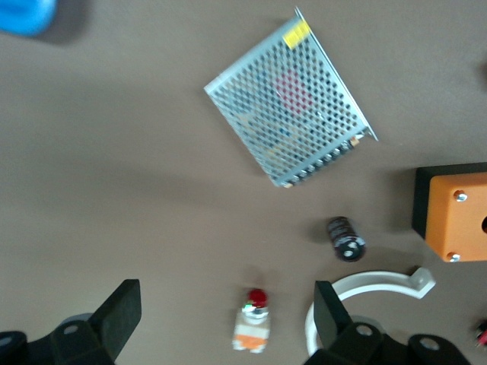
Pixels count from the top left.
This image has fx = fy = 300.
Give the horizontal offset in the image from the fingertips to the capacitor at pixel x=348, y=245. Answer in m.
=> It comes to 0.108 m to the right.
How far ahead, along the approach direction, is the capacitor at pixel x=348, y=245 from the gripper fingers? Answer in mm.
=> 115 mm or so.
